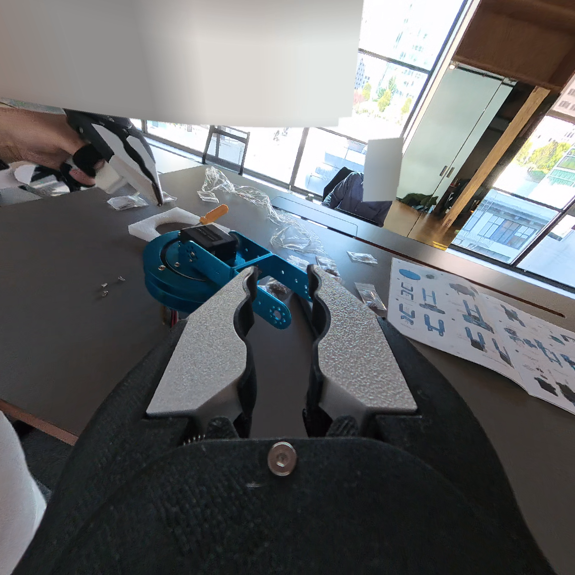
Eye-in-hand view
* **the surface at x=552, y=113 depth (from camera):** 242.6 centimetres.
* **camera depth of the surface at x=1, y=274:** 26.4 centimetres.
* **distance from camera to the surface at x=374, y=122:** 301.7 centimetres.
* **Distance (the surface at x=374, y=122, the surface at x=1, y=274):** 368.6 centimetres.
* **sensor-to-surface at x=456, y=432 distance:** 5.8 centimetres.
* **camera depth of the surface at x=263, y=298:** 19.2 centimetres.
